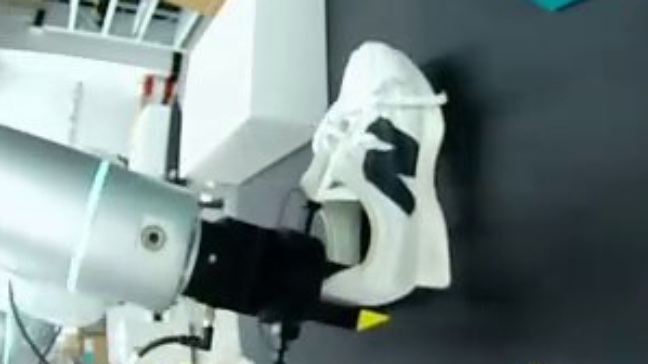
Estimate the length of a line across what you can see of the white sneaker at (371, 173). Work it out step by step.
True size ≈ 12.7 cm
Edges: (304, 176), (434, 172)
Size in pixels = √((434 - 304)² + (176 - 172)²) = 130 px
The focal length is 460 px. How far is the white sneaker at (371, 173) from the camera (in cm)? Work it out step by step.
Distance from the camera = focal length · true size / size in pixels = 460 · 12.7 / 130 = 44.9 cm
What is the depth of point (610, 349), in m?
0.34
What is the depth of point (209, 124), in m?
0.79
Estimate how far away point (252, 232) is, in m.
0.34
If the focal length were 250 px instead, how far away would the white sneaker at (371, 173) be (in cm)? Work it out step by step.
Distance from the camera = focal length · true size / size in pixels = 250 · 12.7 / 130 = 24.4 cm
